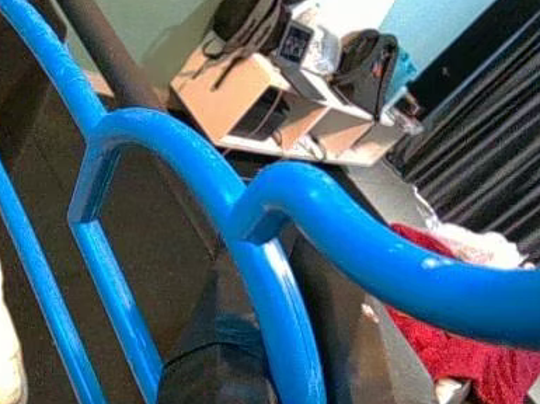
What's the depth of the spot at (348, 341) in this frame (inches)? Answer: 2.7 inches.
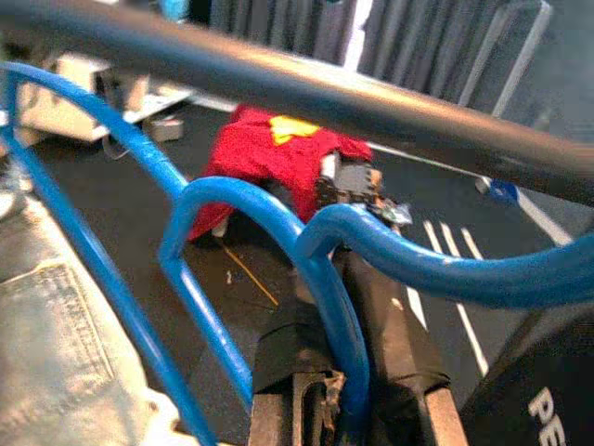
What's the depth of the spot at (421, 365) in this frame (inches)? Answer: 2.4 inches.
